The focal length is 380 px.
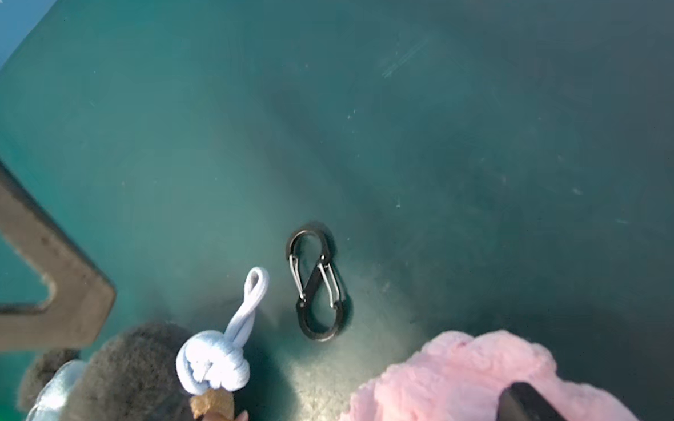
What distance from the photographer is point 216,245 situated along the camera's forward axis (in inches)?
8.38

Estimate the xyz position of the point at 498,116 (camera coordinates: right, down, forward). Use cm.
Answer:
(7.3, -3.9, 17.2)

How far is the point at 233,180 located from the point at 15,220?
0.130m

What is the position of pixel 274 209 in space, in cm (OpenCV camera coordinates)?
(-3.3, -0.1, 20.4)

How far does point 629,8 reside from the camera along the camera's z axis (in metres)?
0.163

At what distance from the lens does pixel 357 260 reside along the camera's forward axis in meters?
0.181

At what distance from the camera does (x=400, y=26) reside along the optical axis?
205 millimetres

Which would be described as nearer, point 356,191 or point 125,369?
point 125,369

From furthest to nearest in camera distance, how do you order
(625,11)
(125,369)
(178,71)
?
(178,71)
(625,11)
(125,369)

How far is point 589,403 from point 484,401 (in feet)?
0.088

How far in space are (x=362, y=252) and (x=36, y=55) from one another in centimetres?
36.8

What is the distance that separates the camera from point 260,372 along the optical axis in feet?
0.606

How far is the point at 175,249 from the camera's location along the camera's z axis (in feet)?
0.734

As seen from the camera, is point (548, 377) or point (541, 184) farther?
point (541, 184)

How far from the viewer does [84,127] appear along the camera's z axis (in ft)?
0.952

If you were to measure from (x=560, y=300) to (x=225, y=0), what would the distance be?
26.1cm

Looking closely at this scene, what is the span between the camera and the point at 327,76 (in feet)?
0.702

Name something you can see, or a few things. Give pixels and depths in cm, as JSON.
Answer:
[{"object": "black plush penguin charm", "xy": [119, 373], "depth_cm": 13.8}]
